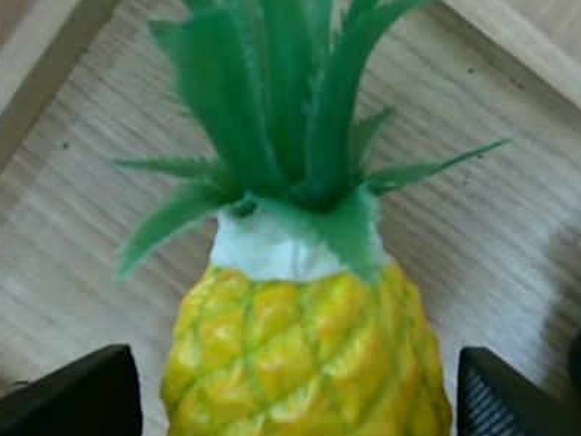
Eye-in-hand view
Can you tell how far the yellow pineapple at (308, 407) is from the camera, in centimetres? 9.4 cm
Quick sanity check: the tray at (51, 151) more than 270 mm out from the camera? no
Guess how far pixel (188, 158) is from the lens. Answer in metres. 0.151 m
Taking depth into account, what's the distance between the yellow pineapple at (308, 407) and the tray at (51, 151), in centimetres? 10.0 cm
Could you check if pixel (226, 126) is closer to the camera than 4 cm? no
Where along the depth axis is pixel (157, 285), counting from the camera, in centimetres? 15.5 cm
